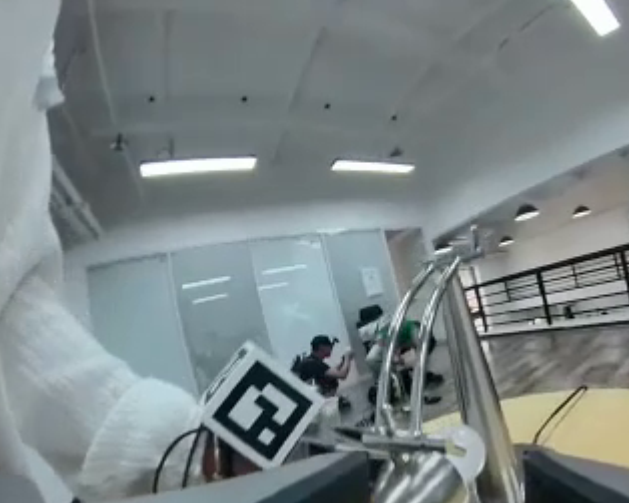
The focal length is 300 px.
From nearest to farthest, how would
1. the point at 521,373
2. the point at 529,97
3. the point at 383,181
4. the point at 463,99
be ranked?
the point at 521,373
the point at 529,97
the point at 463,99
the point at 383,181

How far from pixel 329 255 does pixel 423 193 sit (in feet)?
7.778

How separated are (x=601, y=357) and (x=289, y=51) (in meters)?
4.453

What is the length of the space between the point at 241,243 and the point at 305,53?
2606mm

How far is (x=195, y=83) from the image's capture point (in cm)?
348.8

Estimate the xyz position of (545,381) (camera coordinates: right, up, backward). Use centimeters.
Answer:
(179.5, -103.9, -177.6)

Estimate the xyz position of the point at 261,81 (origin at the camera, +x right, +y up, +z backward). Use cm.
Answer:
(-71.9, 197.6, -363.5)

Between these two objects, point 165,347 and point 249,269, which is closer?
point 165,347

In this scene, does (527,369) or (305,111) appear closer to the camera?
(527,369)

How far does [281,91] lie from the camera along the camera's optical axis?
382.5cm

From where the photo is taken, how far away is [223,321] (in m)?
4.258

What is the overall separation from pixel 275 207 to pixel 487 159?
11.117 feet

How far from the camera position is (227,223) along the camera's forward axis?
471.1 centimetres

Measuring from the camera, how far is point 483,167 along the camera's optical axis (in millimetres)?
4273

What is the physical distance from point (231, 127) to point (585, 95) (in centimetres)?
454.5

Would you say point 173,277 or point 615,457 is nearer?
point 615,457

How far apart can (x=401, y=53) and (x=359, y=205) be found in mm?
2603

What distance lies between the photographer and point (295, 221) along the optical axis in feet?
16.394

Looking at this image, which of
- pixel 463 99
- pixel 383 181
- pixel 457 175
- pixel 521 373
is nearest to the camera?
pixel 521 373

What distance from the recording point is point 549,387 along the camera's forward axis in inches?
64.78

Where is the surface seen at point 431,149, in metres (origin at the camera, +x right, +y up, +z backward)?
(2.015, 1.954, -5.275)

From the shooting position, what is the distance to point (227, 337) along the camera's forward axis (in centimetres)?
419.5

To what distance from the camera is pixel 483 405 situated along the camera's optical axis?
0.204 m
